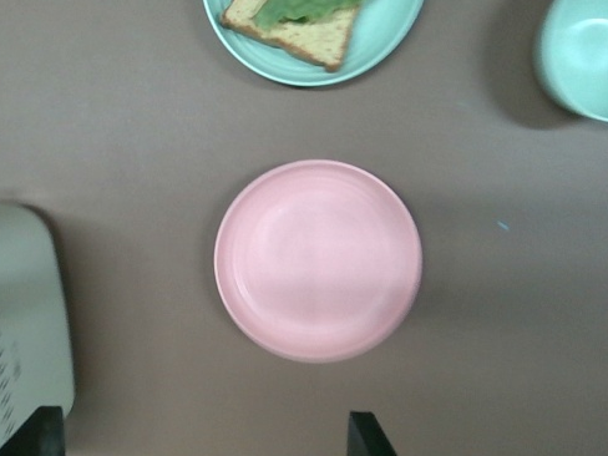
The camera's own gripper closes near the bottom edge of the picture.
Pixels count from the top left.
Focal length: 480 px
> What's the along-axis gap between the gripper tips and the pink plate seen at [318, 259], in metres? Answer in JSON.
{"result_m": 0.329}
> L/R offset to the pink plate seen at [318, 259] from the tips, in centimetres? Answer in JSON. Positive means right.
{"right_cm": 9.2}
